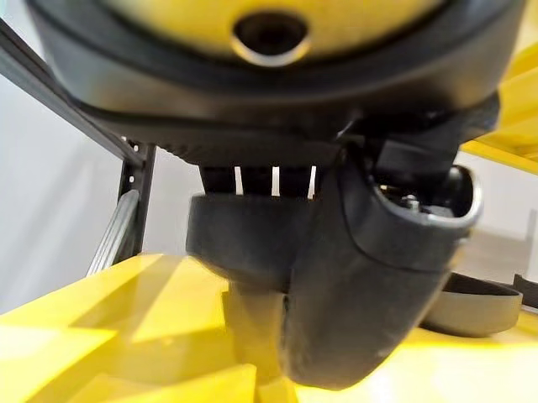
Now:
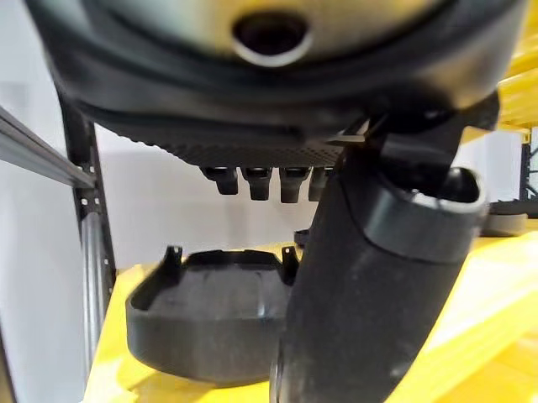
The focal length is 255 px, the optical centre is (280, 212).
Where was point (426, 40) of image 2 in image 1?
on the gripper
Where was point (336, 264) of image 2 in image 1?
on the gripper
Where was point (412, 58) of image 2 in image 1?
on the gripper
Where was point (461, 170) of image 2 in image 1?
on the gripper
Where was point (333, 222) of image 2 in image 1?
on the gripper
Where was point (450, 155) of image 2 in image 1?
on the gripper
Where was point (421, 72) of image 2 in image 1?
on the gripper
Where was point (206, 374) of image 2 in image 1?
out of view
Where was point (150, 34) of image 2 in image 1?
on the gripper
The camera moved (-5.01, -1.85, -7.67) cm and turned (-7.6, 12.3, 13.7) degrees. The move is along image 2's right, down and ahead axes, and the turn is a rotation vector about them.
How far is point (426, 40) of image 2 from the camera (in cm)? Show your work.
Same point in image 1: it moves with the camera, so can't triangulate
Depth by eye ≈ 4.4 cm
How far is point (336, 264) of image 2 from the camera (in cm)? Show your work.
Same point in image 1: it moves with the camera, so can't triangulate
Depth by eye ≈ 6.5 cm
